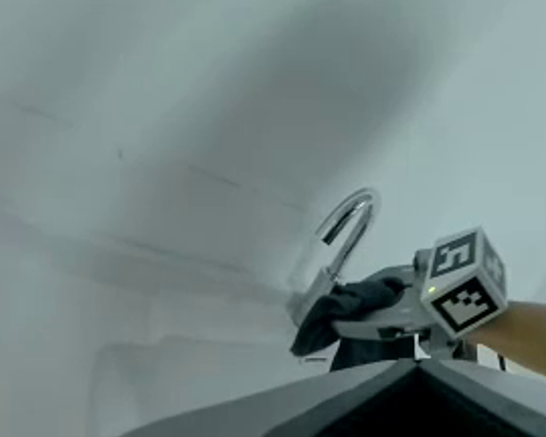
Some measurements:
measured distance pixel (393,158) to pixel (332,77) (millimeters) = 172
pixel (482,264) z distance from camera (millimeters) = 221
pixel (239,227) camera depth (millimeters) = 477
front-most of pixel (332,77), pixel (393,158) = pixel (332,77)
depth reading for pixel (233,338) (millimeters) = 456
